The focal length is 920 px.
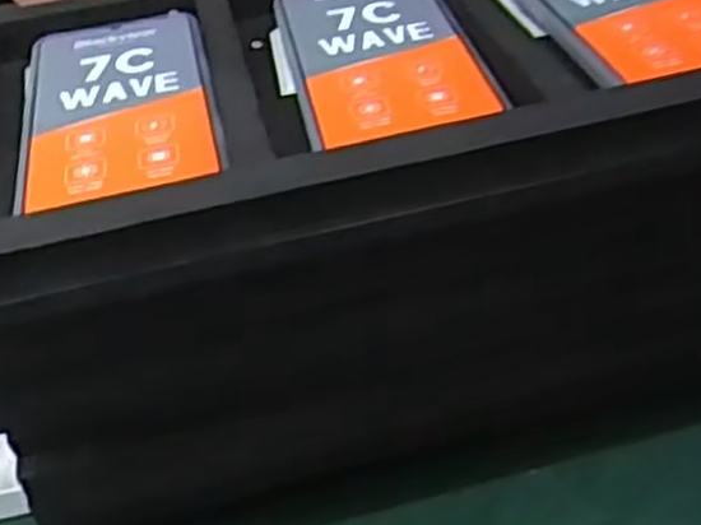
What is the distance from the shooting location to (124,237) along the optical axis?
1.003 feet

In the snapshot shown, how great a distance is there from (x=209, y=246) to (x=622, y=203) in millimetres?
162

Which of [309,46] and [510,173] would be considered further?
[309,46]

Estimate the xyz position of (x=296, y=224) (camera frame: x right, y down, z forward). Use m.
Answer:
(-0.019, -0.013, 0.315)

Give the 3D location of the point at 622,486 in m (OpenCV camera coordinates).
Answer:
(0.129, 0.106, 0.436)

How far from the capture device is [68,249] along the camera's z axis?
0.305m

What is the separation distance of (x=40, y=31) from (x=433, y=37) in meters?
0.192

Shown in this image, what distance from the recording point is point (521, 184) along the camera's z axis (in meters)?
0.328

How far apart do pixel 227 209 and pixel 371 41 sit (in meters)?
0.138

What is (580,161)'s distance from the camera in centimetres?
32.7

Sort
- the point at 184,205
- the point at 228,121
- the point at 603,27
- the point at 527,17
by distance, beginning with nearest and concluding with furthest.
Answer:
the point at 184,205
the point at 228,121
the point at 603,27
the point at 527,17

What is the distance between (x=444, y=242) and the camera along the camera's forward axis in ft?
1.120

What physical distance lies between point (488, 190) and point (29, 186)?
0.168m

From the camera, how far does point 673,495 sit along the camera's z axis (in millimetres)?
430

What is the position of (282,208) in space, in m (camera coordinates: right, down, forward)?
(-0.023, -0.018, 0.311)

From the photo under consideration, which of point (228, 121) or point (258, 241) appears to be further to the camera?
point (228, 121)

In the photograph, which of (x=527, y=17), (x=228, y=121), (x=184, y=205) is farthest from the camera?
(x=527, y=17)

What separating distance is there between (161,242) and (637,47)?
0.683 ft

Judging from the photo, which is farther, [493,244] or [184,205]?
[493,244]

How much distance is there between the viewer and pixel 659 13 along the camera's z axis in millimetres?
393

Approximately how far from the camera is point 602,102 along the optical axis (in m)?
0.323

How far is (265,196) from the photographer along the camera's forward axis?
0.307 m

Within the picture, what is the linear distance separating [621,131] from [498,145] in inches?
1.84
